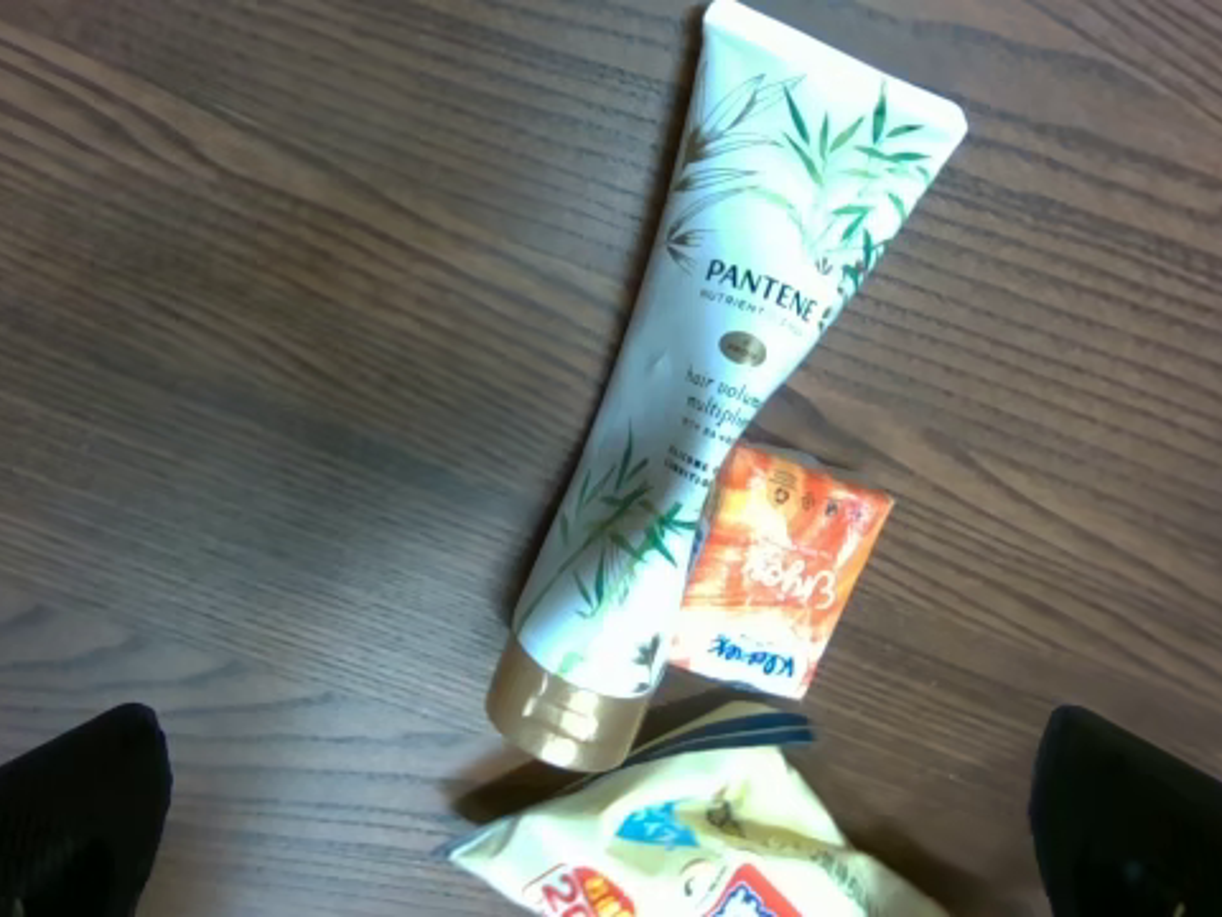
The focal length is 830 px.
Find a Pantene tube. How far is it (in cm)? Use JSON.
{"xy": [818, 141], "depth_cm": 21.2}
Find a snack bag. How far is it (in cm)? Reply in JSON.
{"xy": [790, 520], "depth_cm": 24.7}
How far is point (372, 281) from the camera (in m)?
0.241
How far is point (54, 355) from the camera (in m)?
0.239
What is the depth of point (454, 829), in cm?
30.7
